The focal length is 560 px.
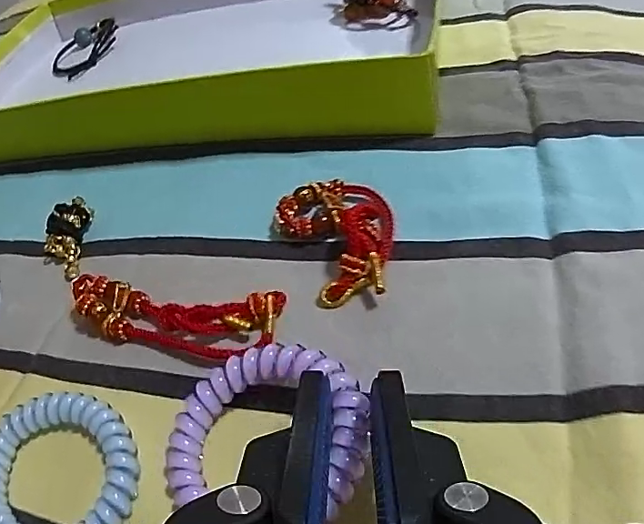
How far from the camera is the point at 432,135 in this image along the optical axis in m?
0.201

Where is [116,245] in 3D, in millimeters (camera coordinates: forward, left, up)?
(197, 76, 6)

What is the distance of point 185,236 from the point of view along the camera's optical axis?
0.631ft

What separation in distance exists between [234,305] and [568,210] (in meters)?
0.107

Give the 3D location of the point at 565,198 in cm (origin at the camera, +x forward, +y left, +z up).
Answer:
(16.6, -7.8, 2.0)

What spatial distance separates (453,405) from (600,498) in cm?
4.4

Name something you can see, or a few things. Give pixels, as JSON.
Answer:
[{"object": "light blue spiral tie", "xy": [59, 478]}, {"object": "purple spiral hair tie", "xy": [248, 410]}, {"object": "black hair tie", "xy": [85, 48]}]

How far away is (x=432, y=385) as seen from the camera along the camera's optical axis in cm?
13.9

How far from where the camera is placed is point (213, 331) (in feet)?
0.526

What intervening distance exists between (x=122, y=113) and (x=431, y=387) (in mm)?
163

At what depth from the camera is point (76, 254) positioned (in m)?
0.196

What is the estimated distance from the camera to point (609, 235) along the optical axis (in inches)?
6.04

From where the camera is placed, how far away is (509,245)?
0.161 meters

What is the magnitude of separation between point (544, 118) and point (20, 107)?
0.729 ft

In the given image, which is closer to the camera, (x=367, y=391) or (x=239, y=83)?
(x=367, y=391)

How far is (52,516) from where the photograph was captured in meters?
0.131

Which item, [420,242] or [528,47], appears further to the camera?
[528,47]

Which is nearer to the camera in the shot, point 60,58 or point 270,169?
point 270,169
